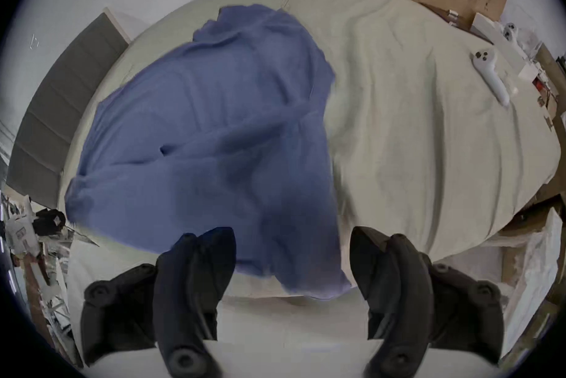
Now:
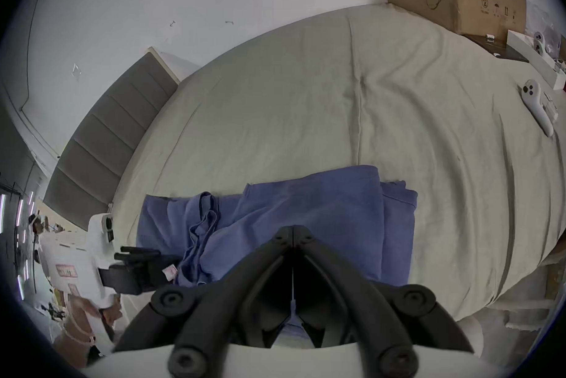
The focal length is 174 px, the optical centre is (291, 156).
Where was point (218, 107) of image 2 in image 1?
[154, 57]
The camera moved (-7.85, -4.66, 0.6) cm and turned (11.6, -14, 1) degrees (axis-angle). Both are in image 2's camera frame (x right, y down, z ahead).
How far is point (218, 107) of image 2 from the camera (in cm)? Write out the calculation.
Same point in image 1: (154, 57)
Lens distortion: too large to triangulate
Depth by eye ≈ 44.4 cm
